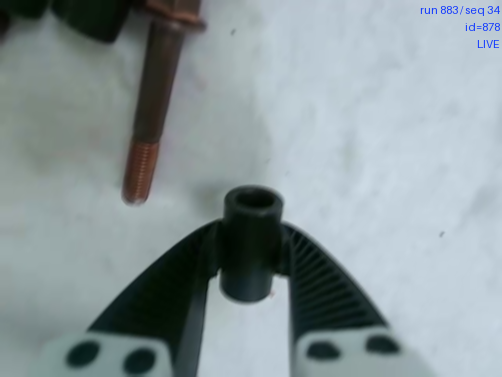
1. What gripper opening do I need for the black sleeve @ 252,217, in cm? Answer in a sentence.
A gripper closing on the black sleeve @ 252,217 needs an opening of about 2.0 cm.
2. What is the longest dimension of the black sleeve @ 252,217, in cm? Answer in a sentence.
The real-world length of the black sleeve @ 252,217 comes to approximately 4.2 cm.
